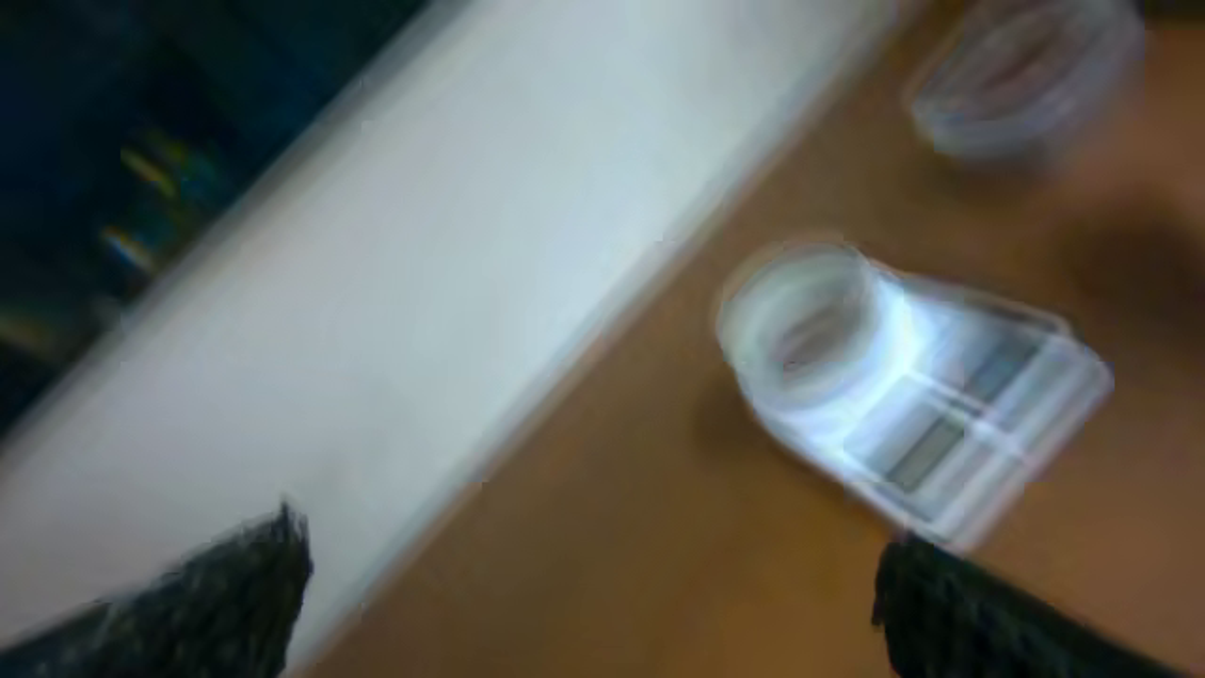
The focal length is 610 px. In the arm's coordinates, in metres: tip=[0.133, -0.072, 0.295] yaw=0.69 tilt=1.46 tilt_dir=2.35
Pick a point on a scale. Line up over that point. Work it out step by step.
Scale: at (942, 424)
Going straight down, the gripper lands: below the image
Offset right in the image ~ 0.054 m
Offset up in the image ~ 0.233 m
Image right, in the arm's axes = (cos(yaw), sin(yaw)) = (cos(0.69), sin(0.69)) = (0.771, 0.637)
Image up, in the arm's axes = (-sin(yaw), cos(yaw)) = (-0.637, 0.771)
Move = offset right * image right + offset up * image up = 0.054 * (0.771, 0.637) + 0.233 * (-0.637, 0.771) = (-0.107, 0.214) m
New position = tip + move = (0.133, -0.072) + (-0.107, 0.214) = (0.026, 0.142) m
Distance to move = sqrt((-0.107)**2 + 0.214**2) = 0.239 m
Lined up to begin with (within 0.02 m)? 0.239 >= 0.02, so no
